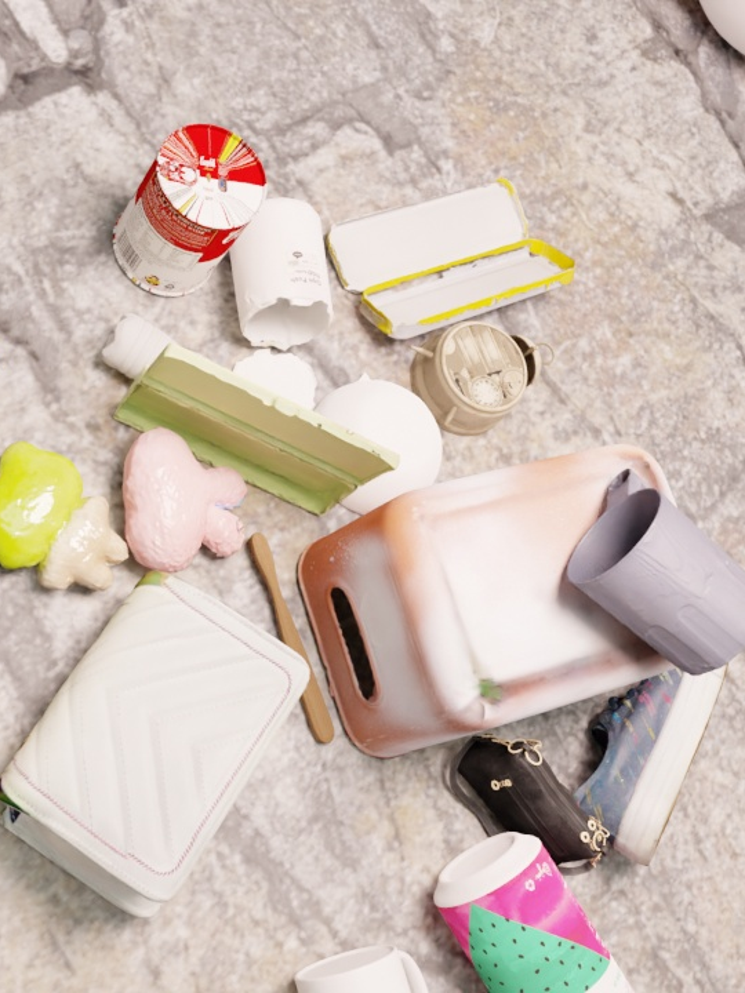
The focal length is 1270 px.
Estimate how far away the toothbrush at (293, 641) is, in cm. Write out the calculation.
Opposite edges: (255, 533), (328, 744)
Physical size across the line of sight ≈ 16.9 cm
Apparent size = √((328 − 255)² + (744 − 533)²) = 223 px
Distance from the camera = focal length × physical size ÷ apparent size = 1270 × 16.9 ÷ 223 = 96.2 cm
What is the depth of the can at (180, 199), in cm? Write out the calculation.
Opposite edges: (236, 134), (139, 288)
Physical size across the line of sight ≈ 14.0 cm
Apparent size = √((236 − 139)² + (288 − 134)²) = 182 px
Distance from the camera = focal length × physical size ÷ apparent size = 1270 × 14.0 ÷ 182 = 97.7 cm
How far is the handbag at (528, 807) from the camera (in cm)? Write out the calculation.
Opposite edges: (470, 737), (585, 872)
Physical size across the line of sight ≈ 13.3 cm
Apparent size = √((585 − 470)² + (872 − 737)²) = 177 px
Distance from the camera = focal length × physical size ÷ apparent size = 1270 × 13.3 ÷ 177 = 95.4 cm
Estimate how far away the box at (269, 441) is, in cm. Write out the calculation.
Opposite edges: (137, 379), (360, 484)
Physical size across the line of sight ≈ 18.0 cm
Apparent size = √((360 − 137)² + (484 − 379)²) = 246 px
Distance from the camera = focal length × physical size ÷ apparent size = 1270 × 18.0 ÷ 246 = 92.9 cm
